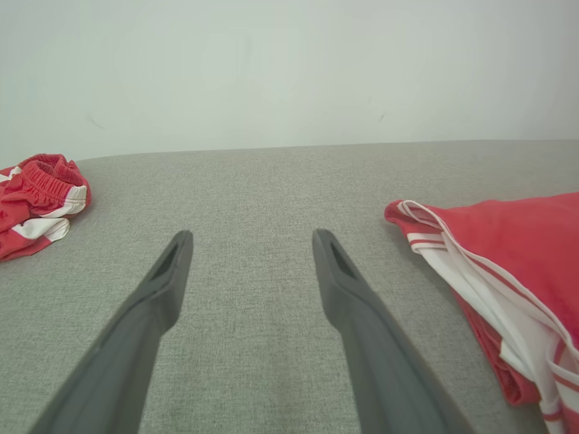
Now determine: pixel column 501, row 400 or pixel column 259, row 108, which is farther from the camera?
Pixel column 259, row 108
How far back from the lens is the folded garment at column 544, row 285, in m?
0.194 m
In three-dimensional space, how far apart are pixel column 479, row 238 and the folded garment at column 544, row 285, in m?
0.055 m
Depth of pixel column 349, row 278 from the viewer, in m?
0.086 m
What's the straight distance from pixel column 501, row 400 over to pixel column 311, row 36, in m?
0.570 m
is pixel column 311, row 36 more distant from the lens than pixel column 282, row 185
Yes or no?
Yes
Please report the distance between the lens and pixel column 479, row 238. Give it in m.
0.240 m
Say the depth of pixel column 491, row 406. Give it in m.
0.171 m
